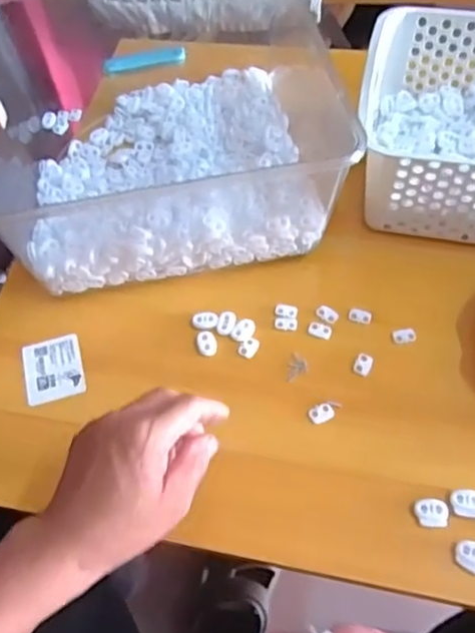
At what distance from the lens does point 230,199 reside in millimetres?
562

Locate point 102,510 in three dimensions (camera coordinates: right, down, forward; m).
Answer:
(-0.081, 0.116, 0.372)

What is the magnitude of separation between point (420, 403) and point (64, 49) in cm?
89.1

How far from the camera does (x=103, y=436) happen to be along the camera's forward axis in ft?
1.278

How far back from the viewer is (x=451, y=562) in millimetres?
441

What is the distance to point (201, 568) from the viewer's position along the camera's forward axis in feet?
2.790

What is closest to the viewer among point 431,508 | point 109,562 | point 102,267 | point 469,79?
point 109,562

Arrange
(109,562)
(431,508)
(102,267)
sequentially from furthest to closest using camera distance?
(102,267)
(431,508)
(109,562)

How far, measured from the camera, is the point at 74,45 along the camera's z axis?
1.062 metres

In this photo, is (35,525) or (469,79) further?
(469,79)

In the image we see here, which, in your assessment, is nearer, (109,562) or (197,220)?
(109,562)

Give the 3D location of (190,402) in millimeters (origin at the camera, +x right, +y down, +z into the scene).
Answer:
(-31, 57, 414)

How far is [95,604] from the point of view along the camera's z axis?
1.638ft

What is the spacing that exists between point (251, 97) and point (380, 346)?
12.01 inches

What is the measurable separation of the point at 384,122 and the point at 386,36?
8.2cm

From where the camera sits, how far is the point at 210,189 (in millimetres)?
569

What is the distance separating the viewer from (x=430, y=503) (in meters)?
0.458

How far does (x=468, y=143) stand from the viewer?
1.934 ft

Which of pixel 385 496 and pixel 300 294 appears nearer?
pixel 385 496

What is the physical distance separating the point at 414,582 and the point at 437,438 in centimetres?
10.5

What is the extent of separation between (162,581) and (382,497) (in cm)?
46.4

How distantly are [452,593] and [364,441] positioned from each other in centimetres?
11.6

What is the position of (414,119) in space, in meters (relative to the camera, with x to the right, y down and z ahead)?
(0.176, -0.197, 0.630)
